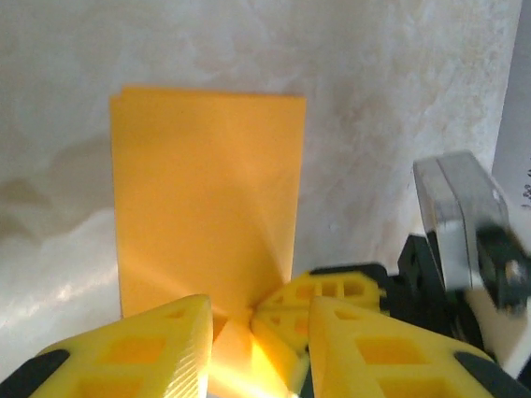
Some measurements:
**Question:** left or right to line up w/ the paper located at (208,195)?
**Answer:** Left

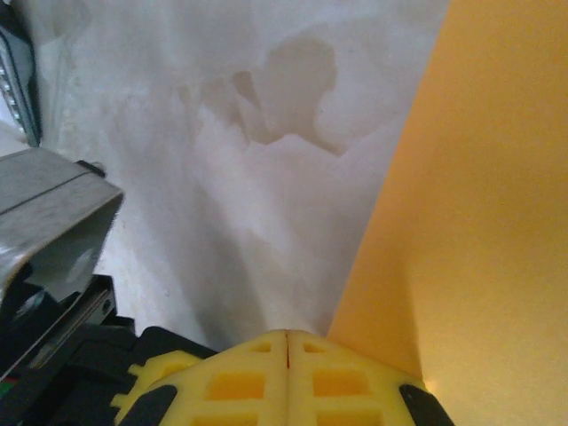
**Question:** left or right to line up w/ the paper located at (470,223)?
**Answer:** Right

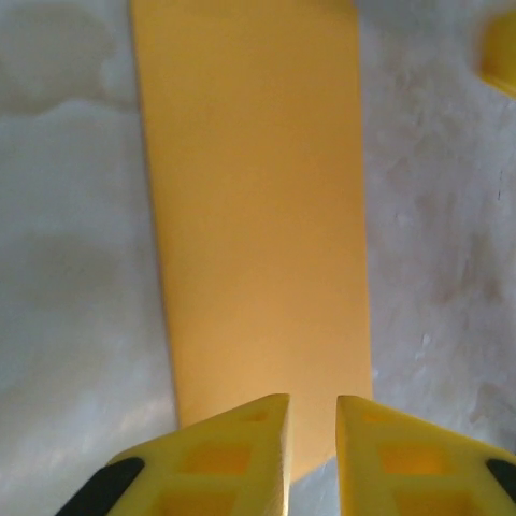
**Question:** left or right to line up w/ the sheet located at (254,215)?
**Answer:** Left

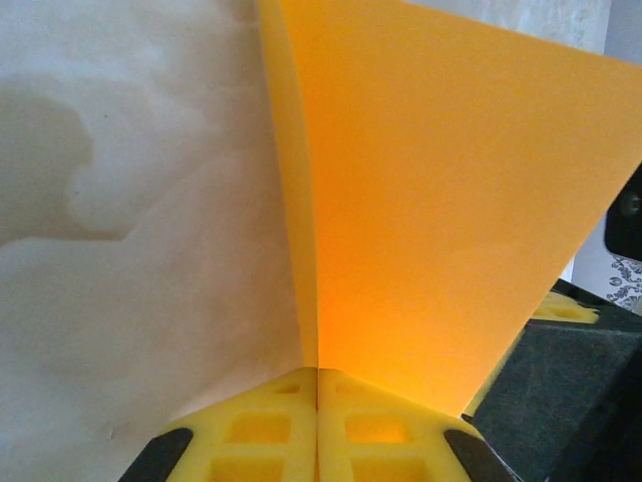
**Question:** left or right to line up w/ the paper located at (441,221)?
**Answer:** Right

